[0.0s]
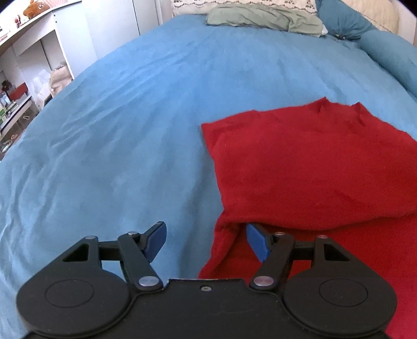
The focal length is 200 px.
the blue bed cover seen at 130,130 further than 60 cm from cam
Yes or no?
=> no
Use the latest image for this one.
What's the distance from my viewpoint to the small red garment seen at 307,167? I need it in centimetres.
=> around 17.8 cm
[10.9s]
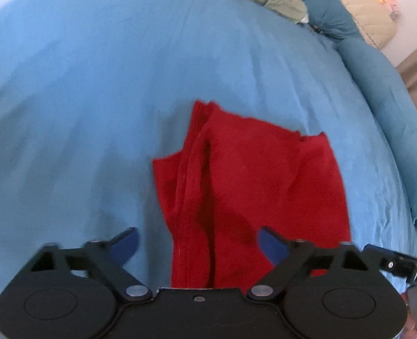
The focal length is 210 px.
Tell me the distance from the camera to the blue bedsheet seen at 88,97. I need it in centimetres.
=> around 18.6 cm
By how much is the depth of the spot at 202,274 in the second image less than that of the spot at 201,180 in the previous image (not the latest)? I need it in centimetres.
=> 4.3 cm
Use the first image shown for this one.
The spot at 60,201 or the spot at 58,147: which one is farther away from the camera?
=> the spot at 58,147
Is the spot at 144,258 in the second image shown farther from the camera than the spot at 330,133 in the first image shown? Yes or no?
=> no
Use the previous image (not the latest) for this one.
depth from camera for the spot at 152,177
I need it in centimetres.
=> around 20.0 cm
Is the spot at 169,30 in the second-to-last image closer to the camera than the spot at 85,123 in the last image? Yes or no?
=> no
